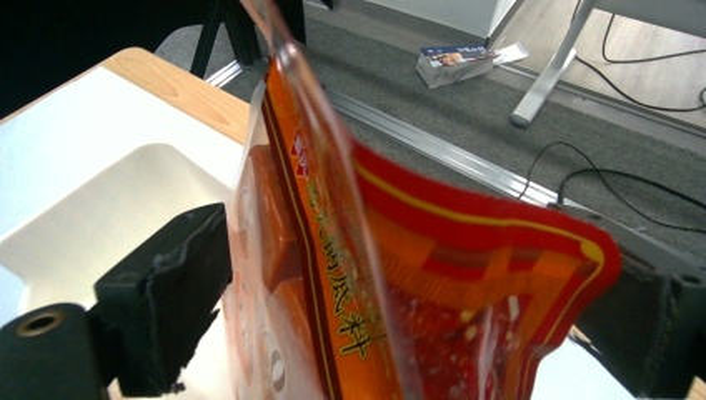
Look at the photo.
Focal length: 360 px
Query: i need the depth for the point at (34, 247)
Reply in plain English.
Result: That's 0.23 metres.
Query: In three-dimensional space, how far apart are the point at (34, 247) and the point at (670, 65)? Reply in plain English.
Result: About 1.99 metres.
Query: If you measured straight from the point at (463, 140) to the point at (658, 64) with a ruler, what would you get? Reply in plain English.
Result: Close to 0.94 metres.
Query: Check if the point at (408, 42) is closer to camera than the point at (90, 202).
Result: Nope.
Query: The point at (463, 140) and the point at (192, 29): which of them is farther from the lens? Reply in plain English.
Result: The point at (192, 29) sits farther back.
